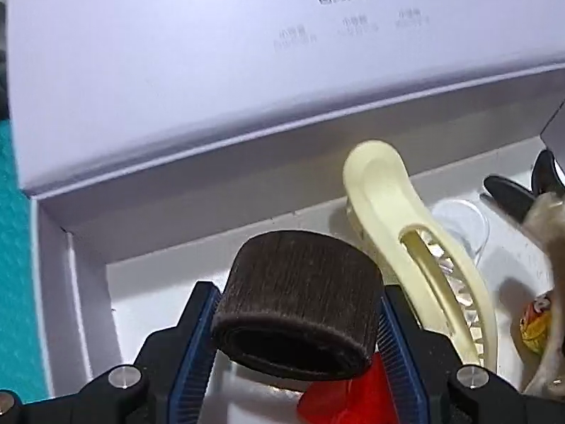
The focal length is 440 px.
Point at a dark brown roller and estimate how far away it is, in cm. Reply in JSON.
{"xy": [297, 310], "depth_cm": 8.9}
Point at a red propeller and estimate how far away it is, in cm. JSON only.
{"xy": [352, 413], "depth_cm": 11.1}
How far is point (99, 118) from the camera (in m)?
0.114
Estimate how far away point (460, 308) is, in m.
0.114
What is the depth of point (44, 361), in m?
0.087
